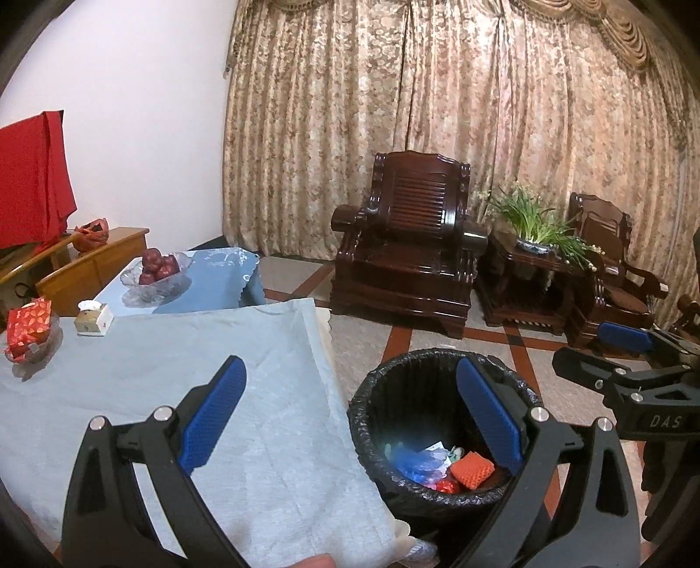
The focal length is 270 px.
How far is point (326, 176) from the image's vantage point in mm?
2149

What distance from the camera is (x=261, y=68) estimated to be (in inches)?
71.12

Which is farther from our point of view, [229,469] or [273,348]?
[273,348]

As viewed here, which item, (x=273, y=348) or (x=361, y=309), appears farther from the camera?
(x=361, y=309)

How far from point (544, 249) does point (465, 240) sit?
2.051 ft

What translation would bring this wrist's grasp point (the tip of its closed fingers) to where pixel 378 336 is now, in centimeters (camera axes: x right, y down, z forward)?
(14.0, 23.1, 130.9)

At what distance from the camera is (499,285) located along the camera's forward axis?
146.2 centimetres

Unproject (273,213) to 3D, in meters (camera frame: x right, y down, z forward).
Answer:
(-0.735, -0.686, 2.365)

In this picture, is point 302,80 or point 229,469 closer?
point 229,469

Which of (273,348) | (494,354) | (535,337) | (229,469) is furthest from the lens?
(535,337)

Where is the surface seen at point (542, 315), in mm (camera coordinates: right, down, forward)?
(1250, 188, 1446)

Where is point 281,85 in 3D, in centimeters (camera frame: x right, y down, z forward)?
(-63.2, -180.8, 185.6)

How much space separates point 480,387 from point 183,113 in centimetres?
260.9

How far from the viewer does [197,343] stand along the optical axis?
0.525 m

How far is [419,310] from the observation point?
4.722 ft

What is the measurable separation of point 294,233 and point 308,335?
78.78 inches

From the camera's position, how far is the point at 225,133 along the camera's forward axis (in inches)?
84.67

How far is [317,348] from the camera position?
51.9 cm

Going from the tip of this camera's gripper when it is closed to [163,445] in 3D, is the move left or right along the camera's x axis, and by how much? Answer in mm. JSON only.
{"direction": "left", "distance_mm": 53}

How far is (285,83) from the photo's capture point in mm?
1845

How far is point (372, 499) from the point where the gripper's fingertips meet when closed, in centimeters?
27.5

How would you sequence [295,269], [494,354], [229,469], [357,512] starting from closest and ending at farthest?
1. [357,512]
2. [229,469]
3. [494,354]
4. [295,269]

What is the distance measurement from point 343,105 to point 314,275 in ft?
4.761

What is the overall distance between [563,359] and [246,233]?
8.896 feet

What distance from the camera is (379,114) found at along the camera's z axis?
5.805 ft

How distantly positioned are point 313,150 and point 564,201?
2137mm

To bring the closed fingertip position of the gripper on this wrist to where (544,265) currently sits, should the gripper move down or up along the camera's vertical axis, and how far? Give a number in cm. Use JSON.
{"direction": "up", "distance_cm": 16.4}
